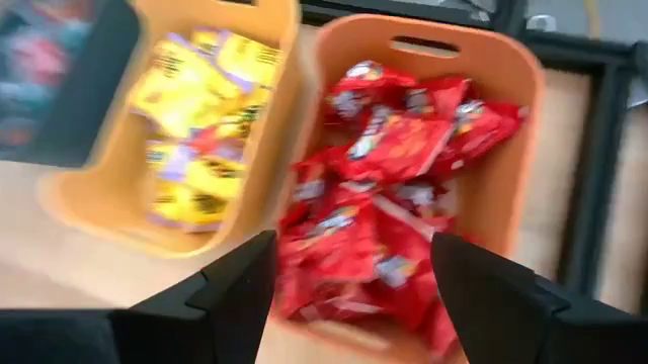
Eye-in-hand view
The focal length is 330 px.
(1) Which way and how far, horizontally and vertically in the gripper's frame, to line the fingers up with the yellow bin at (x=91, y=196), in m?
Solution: 0.192 meters to the left, then 0.041 meters down.
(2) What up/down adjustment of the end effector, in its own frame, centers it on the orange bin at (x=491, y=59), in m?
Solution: 0.057 meters up.
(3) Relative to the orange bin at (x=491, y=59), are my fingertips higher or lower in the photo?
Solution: Lower.
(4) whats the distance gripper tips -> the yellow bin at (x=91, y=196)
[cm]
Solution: 23.7 centimeters.
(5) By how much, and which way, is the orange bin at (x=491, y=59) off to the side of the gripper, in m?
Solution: 0.095 meters to the right.
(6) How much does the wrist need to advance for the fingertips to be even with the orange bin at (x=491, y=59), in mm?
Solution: 130 millimeters.
